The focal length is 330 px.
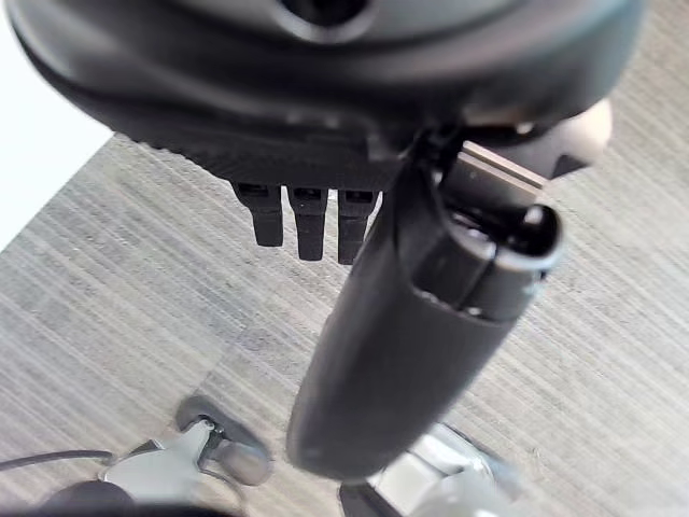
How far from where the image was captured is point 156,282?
0.624m

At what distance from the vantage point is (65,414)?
1.897 feet

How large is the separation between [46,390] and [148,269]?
0.270m

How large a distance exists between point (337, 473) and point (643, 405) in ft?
2.993

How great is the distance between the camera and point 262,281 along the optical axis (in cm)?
64.8

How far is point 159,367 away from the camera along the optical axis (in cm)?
60.5

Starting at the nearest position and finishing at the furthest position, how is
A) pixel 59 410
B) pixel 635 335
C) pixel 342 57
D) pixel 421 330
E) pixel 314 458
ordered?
pixel 342 57, pixel 421 330, pixel 314 458, pixel 59 410, pixel 635 335

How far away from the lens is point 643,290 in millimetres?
747

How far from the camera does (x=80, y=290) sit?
60.9cm

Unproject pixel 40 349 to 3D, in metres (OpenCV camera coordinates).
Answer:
(-0.577, 0.145, 0.587)

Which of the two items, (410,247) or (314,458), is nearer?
(410,247)

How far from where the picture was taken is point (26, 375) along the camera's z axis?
1.900ft

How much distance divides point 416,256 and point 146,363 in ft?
2.290

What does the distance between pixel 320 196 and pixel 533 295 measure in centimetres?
9.1

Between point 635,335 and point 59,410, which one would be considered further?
point 635,335

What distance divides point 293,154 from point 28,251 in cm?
81.2

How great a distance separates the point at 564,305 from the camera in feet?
2.359

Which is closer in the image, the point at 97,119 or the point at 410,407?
the point at 97,119

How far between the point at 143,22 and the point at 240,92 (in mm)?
13

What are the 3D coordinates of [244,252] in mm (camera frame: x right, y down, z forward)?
(-229, -34, 653)

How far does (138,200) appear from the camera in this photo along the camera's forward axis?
25.32 inches

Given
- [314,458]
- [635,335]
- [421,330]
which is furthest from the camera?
[635,335]

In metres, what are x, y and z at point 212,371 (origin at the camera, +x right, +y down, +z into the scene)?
(-0.276, 0.190, 0.614)
